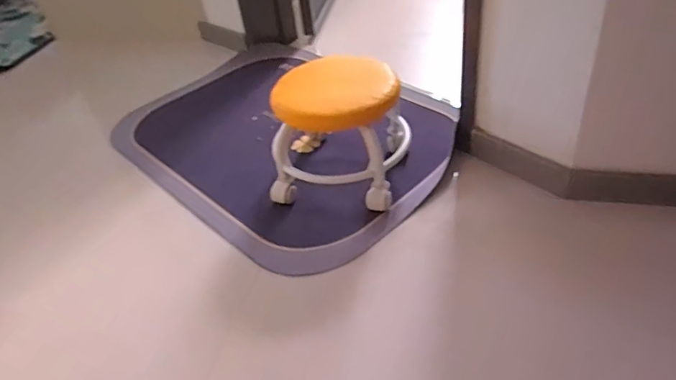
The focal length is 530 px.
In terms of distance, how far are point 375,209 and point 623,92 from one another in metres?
0.426

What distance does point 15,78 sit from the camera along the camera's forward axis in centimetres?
179.1

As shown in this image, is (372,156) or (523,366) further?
(372,156)

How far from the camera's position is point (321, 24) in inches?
64.41

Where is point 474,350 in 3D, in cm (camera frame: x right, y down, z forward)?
(19.0, 22.2, 73.0)

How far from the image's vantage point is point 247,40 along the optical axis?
1.547m

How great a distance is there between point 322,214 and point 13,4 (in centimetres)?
187.8

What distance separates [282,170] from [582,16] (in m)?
0.537

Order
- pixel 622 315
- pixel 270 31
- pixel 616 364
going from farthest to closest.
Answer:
pixel 270 31 → pixel 622 315 → pixel 616 364

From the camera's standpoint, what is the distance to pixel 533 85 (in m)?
0.868

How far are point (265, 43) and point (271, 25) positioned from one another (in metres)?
0.053

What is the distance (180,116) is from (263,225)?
1.522 ft

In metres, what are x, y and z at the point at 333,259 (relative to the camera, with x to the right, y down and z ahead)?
(-0.008, 0.113, 0.860)

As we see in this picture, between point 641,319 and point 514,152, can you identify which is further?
point 514,152

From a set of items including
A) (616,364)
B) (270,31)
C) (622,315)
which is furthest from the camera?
(270,31)

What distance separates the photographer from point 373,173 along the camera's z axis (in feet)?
2.972

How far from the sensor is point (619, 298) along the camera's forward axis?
82.5 cm

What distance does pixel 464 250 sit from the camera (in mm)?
870

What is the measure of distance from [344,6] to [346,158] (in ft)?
2.727

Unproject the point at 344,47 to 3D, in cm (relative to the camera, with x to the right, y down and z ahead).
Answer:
(1.8, -42.2, 155.4)

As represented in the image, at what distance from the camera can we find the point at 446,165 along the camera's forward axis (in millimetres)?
981

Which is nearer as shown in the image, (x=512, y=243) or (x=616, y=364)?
(x=616, y=364)

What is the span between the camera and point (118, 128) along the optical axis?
122.4 centimetres
